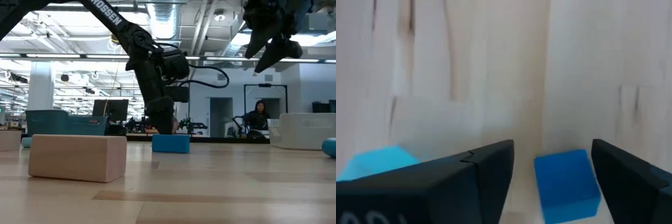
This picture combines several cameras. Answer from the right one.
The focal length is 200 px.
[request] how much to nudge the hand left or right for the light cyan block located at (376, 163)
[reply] 8.1 cm to the left, more or less.
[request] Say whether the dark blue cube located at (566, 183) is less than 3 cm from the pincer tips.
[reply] Yep.
